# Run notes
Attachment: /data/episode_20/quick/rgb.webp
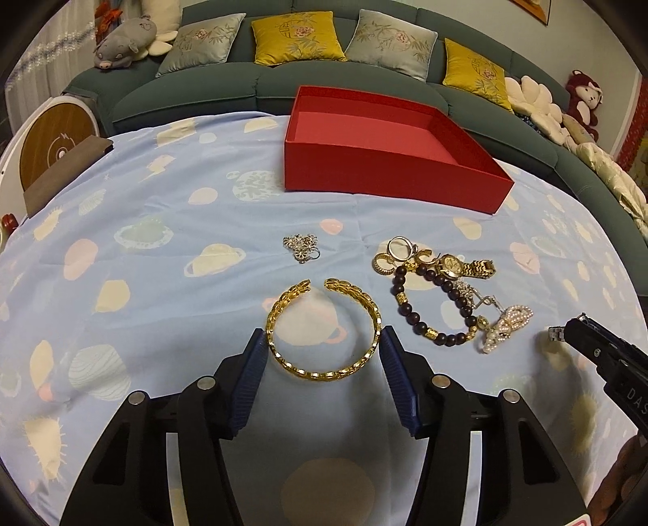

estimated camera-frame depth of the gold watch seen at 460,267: 0.179m
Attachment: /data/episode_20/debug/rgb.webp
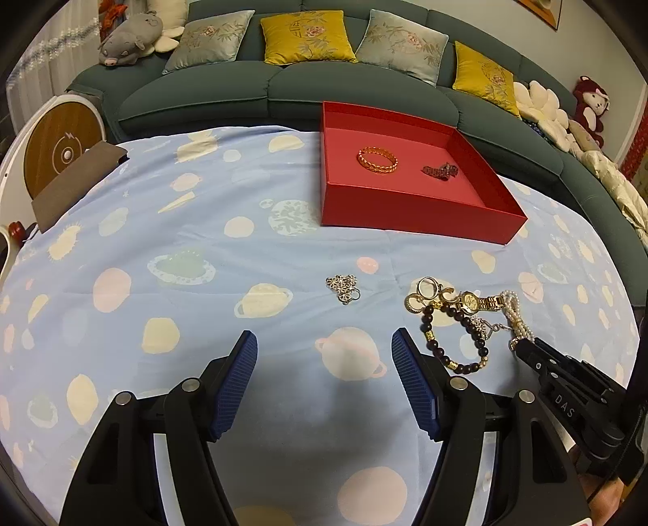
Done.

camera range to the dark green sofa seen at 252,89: 0.665m
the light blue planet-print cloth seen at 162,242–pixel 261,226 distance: 0.099m
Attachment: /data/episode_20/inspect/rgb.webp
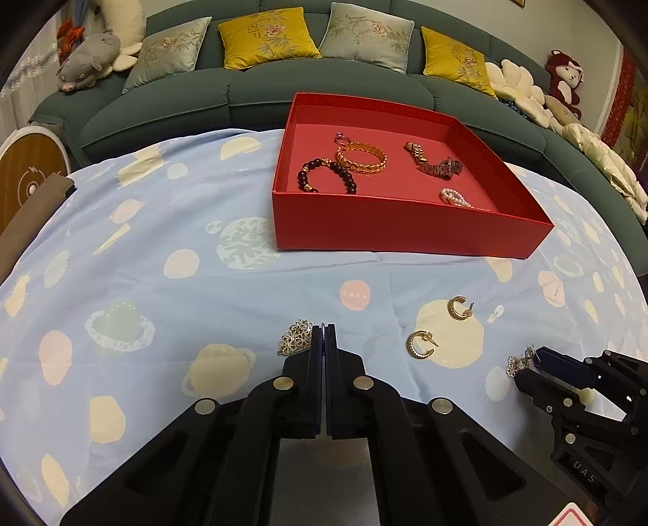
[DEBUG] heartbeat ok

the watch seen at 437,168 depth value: 0.246m
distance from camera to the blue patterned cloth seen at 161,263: 0.158m
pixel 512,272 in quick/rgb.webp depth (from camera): 0.188m
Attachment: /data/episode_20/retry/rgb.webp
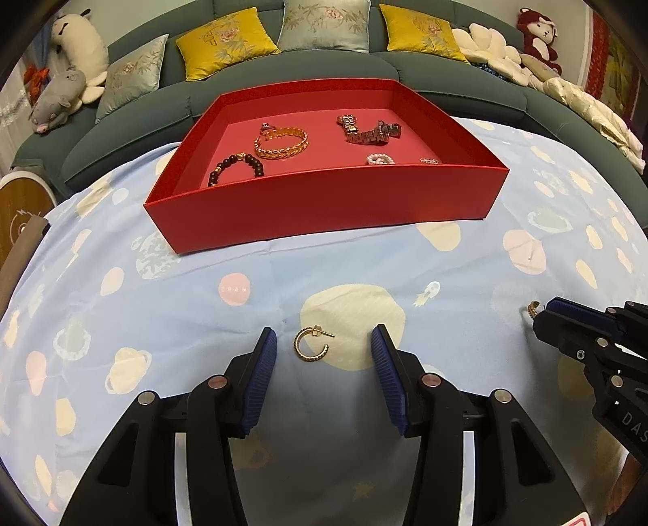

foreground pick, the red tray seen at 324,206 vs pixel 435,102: the red tray seen at 324,206
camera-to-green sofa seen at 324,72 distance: 0.604m
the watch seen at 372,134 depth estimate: 0.221m
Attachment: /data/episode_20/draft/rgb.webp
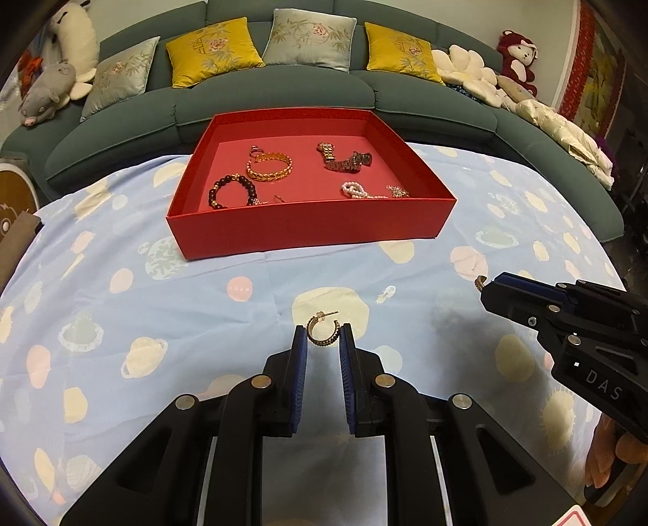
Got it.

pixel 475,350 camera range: 0.162m
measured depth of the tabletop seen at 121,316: 0.153m
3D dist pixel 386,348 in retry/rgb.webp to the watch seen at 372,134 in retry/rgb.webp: 0.210m
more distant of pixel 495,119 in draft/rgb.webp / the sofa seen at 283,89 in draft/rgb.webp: pixel 495,119 in draft/rgb.webp
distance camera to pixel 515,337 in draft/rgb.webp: 0.169m
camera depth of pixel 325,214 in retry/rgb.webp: 0.146m
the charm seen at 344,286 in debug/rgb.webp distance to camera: 0.200m
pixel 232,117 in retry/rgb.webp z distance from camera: 0.275m
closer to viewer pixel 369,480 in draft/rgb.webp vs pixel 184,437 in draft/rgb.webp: pixel 184,437 in draft/rgb.webp
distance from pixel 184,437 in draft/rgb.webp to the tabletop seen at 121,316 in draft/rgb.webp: 0.163m
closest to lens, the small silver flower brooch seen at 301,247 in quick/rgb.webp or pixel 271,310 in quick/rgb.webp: pixel 271,310 in quick/rgb.webp
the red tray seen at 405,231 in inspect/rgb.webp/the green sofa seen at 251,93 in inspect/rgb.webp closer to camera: the red tray
